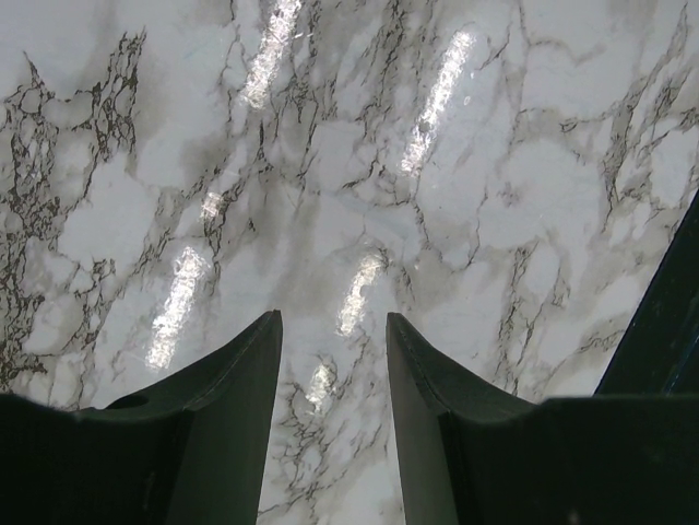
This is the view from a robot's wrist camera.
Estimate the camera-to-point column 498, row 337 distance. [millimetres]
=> About 302 mm.
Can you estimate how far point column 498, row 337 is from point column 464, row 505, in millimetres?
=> About 262 mm.
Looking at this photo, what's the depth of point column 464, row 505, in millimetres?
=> About 57 mm.
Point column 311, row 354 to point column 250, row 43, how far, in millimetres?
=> About 186 mm.
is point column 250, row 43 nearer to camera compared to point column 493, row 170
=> Yes.
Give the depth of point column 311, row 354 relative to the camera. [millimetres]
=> About 275 mm.
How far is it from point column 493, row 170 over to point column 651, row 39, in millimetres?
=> About 142 mm.
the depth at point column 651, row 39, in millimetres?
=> About 285 mm.
